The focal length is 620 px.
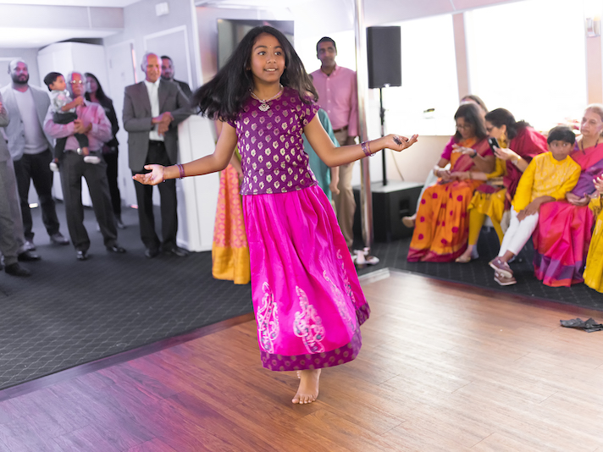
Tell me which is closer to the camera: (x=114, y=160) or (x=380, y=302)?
(x=380, y=302)

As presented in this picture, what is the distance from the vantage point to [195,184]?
527cm

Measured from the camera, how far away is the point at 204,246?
17.7 feet

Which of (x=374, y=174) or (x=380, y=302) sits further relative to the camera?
(x=374, y=174)

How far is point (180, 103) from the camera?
5.11 m

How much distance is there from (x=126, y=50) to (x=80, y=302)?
3.20 m

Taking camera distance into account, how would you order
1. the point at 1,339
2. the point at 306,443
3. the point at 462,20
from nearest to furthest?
the point at 306,443 → the point at 1,339 → the point at 462,20

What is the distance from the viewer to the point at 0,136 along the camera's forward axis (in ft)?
15.2

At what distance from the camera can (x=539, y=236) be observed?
398cm

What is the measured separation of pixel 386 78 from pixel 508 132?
137 centimetres

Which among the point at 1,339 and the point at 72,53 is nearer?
the point at 1,339

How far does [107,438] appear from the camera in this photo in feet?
7.63

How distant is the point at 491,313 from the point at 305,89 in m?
1.73

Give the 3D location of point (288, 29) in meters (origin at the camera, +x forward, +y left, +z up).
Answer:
(5.05, 0.11, 1.60)

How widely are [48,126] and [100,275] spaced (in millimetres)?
1482

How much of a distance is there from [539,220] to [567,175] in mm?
327

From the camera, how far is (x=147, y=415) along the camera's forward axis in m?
2.50

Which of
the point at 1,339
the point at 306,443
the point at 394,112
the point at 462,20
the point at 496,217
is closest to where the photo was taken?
the point at 306,443

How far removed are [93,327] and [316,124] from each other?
6.26ft

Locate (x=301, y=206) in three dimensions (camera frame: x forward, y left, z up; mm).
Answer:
(2475, -2, 79)

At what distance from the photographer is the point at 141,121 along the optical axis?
198 inches

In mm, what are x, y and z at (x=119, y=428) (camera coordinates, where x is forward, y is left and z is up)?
(2398, 700, -782)

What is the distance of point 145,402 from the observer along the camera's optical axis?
8.58 feet
